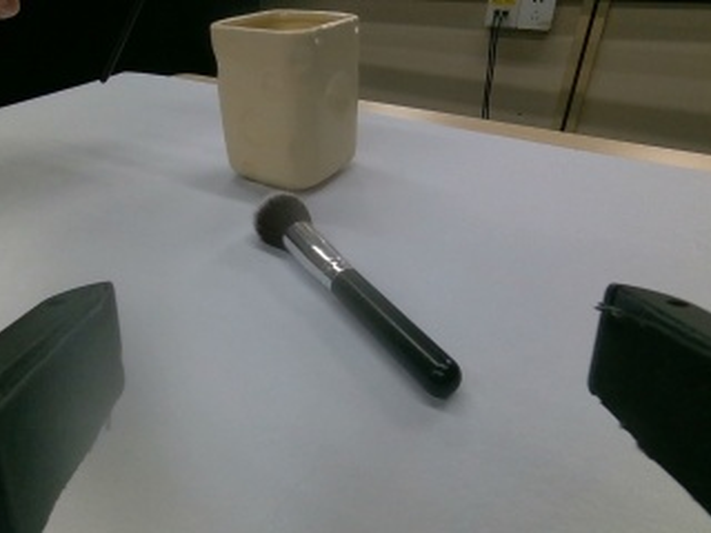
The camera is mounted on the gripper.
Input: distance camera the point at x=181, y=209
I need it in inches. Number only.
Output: 12.9
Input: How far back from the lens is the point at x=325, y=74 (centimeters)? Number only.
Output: 31.0
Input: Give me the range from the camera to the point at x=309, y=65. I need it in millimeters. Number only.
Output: 297
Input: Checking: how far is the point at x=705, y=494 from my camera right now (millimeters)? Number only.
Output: 75
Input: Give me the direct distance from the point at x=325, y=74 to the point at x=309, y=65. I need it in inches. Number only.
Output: 0.6
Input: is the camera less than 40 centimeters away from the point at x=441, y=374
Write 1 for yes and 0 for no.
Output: 1
